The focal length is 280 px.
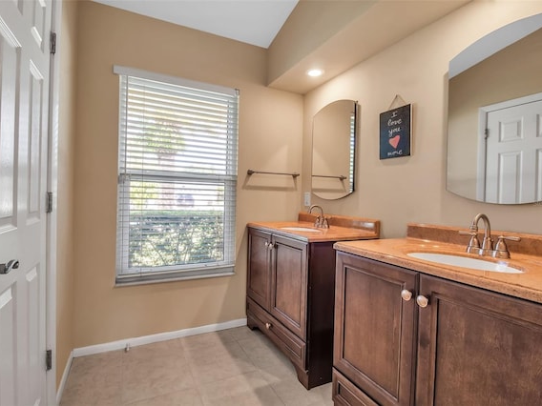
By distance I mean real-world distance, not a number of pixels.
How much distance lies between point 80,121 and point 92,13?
790mm

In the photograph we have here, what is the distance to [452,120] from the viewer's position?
1595 millimetres

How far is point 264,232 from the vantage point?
2.27 metres

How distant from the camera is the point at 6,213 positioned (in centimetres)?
89

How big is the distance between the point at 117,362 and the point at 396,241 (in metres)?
2.03

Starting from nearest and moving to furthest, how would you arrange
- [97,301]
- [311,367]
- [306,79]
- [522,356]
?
1. [522,356]
2. [311,367]
3. [97,301]
4. [306,79]

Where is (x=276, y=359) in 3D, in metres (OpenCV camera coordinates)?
(0.04, 1.13, 2.04)

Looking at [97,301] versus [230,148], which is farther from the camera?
[230,148]

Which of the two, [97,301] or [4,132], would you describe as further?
[97,301]

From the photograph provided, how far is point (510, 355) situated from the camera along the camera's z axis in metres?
0.83

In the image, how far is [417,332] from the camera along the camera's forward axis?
42.6 inches

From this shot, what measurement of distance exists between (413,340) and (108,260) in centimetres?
203

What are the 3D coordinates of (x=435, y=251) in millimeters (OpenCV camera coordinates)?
(806, 237, 1420)

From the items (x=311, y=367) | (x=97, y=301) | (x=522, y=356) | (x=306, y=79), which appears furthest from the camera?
(x=306, y=79)

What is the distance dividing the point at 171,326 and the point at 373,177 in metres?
1.99

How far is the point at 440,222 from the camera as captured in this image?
1.66 m

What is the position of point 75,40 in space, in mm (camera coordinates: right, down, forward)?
(-1333, -1110, 1887)

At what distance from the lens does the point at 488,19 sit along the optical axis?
1470mm

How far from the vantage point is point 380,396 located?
48.2 inches

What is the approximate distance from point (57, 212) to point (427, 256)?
1933mm

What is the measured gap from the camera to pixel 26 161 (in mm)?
1047

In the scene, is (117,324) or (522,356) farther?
(117,324)

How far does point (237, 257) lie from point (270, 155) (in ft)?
3.30
